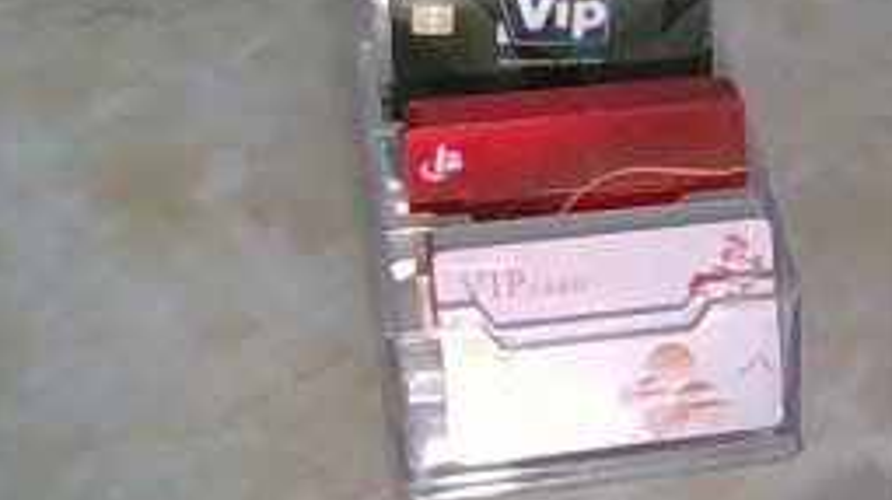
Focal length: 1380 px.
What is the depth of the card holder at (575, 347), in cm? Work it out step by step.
Physical size ≈ 10.1 cm
Edge pixels: (376, 249), (776, 213)
Size in pixels = √((776 - 376)² + (249 - 213)²) = 402 px
Depth = focal length · physical size / size in pixels = 1380 · 10.1 / 402 = 34.7 cm
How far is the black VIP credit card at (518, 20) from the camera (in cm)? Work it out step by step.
Physical size ≈ 8.8 cm
Edge pixels: (390, 20), (708, 20)
Size in pixels = 708 - 390 = 318 px
Depth = focal length · physical size / size in pixels = 1380 · 8.8 / 318 = 38.2 cm
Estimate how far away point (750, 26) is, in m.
0.499
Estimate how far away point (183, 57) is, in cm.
47.9
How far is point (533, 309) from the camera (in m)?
0.343
